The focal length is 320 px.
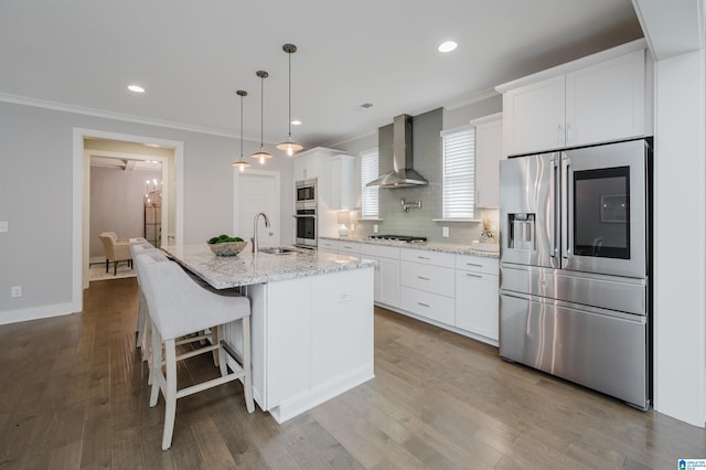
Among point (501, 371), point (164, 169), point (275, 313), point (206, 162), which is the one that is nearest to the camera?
point (275, 313)

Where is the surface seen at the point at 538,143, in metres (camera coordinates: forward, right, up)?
(2.60, 1.50, 0.73)

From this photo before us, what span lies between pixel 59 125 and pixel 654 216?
6071 mm

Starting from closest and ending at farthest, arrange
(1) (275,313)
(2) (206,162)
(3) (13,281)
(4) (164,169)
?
(1) (275,313)
(3) (13,281)
(2) (206,162)
(4) (164,169)

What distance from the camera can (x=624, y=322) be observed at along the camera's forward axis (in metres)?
2.12

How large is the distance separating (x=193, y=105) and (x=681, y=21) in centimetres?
439

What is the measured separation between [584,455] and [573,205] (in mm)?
1553

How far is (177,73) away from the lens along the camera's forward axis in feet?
10.3

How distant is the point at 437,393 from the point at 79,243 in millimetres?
4673

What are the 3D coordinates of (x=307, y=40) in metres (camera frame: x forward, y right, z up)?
(2.57, -0.36, 1.55)

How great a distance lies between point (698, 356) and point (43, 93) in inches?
246

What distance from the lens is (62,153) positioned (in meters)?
4.07

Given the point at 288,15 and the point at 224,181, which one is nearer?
the point at 288,15

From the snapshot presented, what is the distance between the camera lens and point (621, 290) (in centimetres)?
213

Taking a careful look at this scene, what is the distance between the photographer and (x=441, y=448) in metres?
1.73

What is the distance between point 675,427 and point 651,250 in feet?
3.43

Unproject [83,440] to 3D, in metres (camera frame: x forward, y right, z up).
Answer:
(1.78, -1.49, -1.14)

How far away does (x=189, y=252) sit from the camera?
3.12 metres

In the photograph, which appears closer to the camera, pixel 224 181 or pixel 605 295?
pixel 605 295

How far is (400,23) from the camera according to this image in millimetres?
2365

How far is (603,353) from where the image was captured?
2.20 metres

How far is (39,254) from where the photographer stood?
3.99m

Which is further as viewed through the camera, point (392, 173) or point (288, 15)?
point (392, 173)
